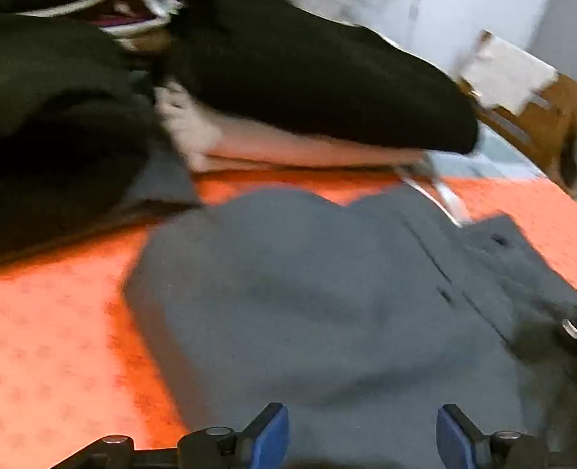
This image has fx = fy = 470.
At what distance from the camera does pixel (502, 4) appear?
50.9 in.
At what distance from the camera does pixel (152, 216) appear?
14.9 in.
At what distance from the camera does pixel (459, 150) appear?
19.5 in.
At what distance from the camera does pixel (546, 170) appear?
42.7 in.
